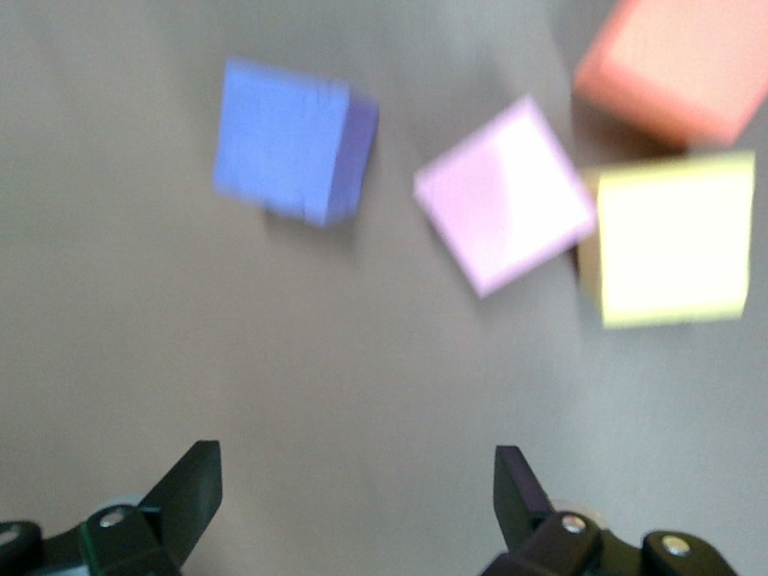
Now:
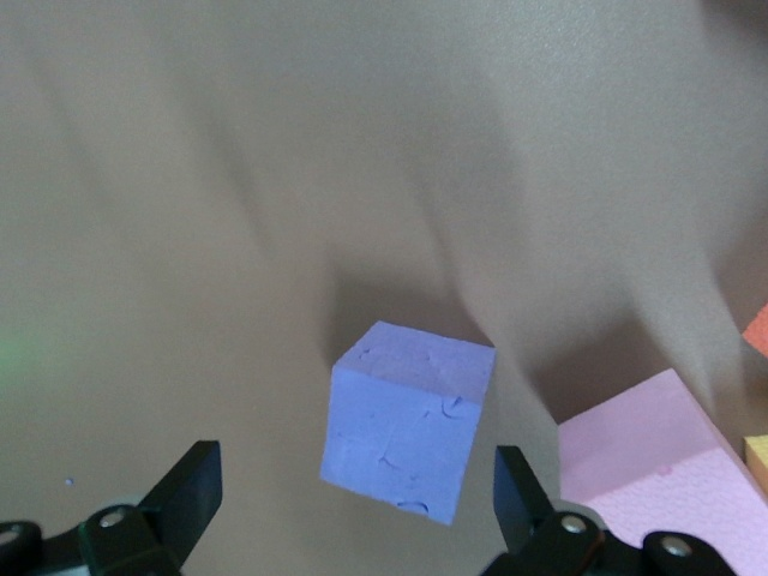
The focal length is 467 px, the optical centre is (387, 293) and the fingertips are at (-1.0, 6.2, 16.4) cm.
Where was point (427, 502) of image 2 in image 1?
[304, 190]
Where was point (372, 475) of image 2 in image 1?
[259, 169]
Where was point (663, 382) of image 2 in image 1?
[517, 108]
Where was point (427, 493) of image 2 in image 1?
[305, 182]
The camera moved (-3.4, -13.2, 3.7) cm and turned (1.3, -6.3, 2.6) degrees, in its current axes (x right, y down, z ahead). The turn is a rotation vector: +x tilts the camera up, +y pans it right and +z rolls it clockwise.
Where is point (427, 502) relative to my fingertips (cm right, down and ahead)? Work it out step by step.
In image 1: (304, 190)
Lens distortion: small
With the camera's turn undone = (304, 190) rotated by (-1.3, 6.3, -2.6) degrees = (352, 205)
Shift in y = 205 - 502 = -297 px
Pixels from centre = 205 - 293 = -88 px
Depth = (focal length · move down - pixels from centre · move ahead) / shift = (467 · (-13.2) - (-88) · 3.7) / (-297) = (-6164.4 - (-325.6)) / (-297) = -5838.8 / (-297) = 19.7 cm
Right of the camera = (x - centre x) · depth / focal length = (427 - 387) · 19.7 / 467 = 1.7 cm
Down from the camera = (y - centre y) · depth / focal length = (502 - 293) · 19.7 / 467 = 8.8 cm
From the fingertips = (right, down, depth) - fingertips = (1.7, 8.8, 19.7) - (-1.0, 6.2, 16.4) = (2.7, 2.6, 3.3) cm
Between the fingers? no
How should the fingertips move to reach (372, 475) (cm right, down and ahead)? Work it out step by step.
In image 1: (259, 169)
Lens distortion: small
With the camera's turn undone = (259, 169) rotated by (-1.3, 6.3, -2.6) degrees = (308, 188)
Shift in y = 188 - 475 = -287 px
Pixels from centre = 188 - 293 = -105 px
Depth = (focal length · move down - pixels from centre · move ahead) / shift = (467 · (-13.2) - (-105) · 3.7) / (-287) = (-6164.4 - (-388.5)) / (-287) = -5775.9 / (-287) = 20.1 cm
Right of the camera = (x - centre x) · depth / focal length = (372 - 387) · 20.1 / 467 = -0.6 cm
Down from the camera = (y - centre y) · depth / focal length = (475 - 293) · 20.1 / 467 = 7.8 cm
From the fingertips = (right, down, depth) - fingertips = (-0.6, 7.8, 20.1) - (-1.0, 6.2, 16.4) = (0.4, 1.6, 3.7) cm
Between the fingers? no
